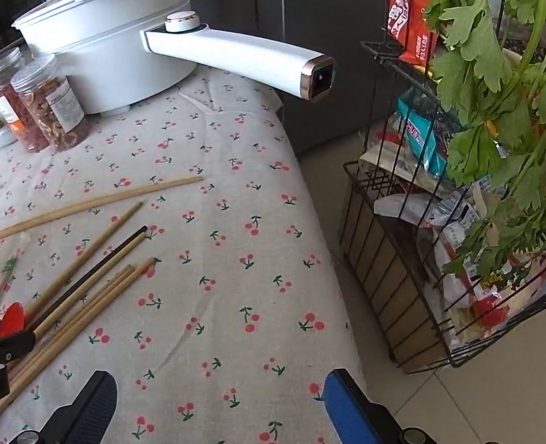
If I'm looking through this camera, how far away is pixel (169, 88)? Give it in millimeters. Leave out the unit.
388
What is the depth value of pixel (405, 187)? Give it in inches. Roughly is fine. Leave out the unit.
14
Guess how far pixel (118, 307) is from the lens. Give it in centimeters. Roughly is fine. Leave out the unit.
20
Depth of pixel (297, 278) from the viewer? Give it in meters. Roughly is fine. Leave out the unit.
0.22
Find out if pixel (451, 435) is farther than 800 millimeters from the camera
no
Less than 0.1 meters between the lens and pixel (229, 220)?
no
